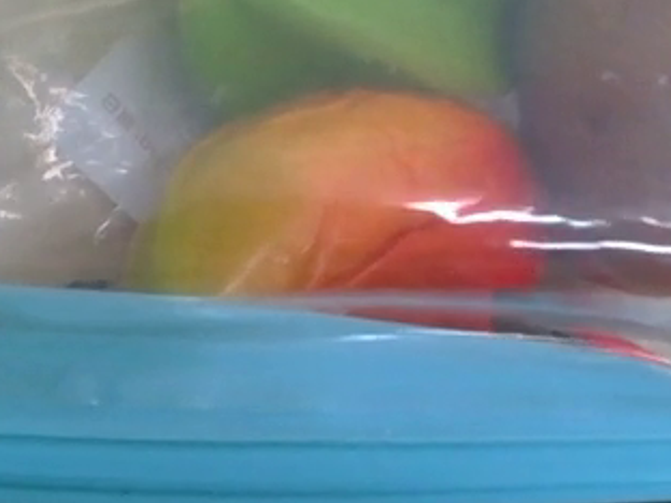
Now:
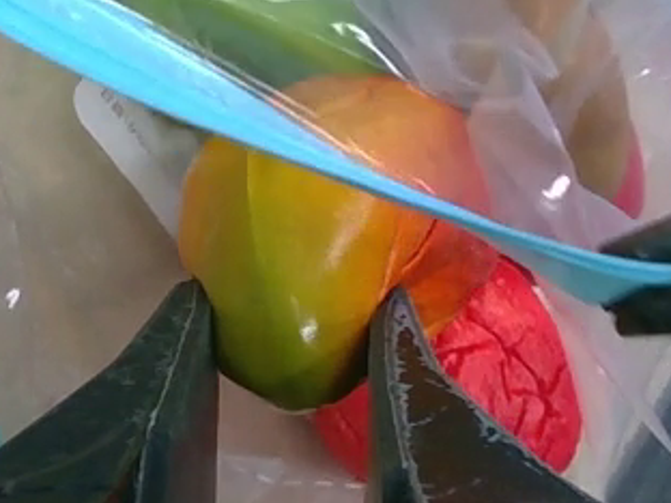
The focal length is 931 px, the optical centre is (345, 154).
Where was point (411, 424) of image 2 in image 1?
on the gripper
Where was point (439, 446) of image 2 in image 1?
on the gripper
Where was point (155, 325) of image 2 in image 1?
on the gripper
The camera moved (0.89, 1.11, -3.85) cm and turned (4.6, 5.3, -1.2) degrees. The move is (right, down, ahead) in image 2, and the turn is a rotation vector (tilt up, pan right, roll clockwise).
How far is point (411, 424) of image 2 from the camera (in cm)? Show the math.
Same point in image 1: it moves with the camera, so can't triangulate
Depth by eye ≈ 9.0 cm
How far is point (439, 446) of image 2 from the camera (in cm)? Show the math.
Same point in image 1: it moves with the camera, so can't triangulate
Depth by eye ≈ 8.4 cm
